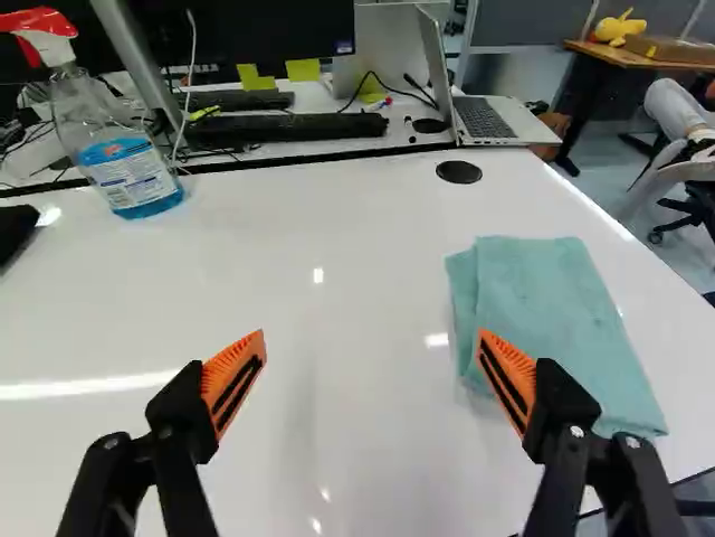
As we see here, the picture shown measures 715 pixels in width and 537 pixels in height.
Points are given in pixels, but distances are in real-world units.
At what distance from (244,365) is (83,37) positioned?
71.6 centimetres

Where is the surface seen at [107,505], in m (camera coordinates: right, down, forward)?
(-0.084, 0.073, 0.082)

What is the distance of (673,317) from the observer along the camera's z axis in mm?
305

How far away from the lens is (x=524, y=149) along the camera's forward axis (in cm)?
58.6

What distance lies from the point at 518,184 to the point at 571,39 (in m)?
2.281

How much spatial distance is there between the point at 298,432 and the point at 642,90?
3.466m

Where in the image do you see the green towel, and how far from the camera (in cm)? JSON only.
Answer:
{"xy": [553, 314], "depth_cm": 28.7}

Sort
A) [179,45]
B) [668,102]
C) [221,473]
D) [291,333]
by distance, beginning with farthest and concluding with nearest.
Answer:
[668,102] → [179,45] → [291,333] → [221,473]

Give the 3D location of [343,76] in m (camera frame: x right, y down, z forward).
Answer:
(-0.069, -0.571, 0.753)

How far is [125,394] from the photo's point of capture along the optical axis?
9.75 inches

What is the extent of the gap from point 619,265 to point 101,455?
0.524 metres

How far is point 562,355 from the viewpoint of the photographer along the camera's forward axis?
0.842 ft

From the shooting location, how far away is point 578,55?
74.09 inches

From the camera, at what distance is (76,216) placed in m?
0.436

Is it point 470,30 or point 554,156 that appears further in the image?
point 554,156

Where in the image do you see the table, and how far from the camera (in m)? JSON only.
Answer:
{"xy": [269, 257], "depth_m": 0.376}

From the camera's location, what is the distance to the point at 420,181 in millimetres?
508

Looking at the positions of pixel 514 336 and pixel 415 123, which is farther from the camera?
pixel 415 123

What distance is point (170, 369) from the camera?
0.868 ft
